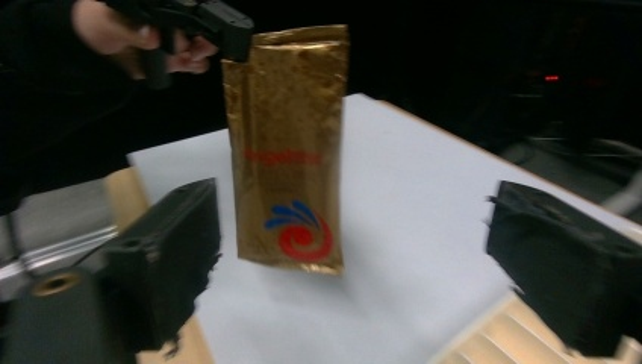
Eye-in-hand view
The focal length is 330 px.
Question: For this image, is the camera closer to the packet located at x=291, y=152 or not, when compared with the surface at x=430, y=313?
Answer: yes

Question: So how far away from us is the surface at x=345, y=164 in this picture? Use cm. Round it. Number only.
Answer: 53

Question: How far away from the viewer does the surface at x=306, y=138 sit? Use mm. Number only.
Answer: 232

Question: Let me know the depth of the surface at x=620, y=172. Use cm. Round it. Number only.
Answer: 162

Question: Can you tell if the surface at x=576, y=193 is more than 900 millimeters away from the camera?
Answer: yes

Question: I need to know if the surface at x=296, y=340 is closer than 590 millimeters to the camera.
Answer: yes

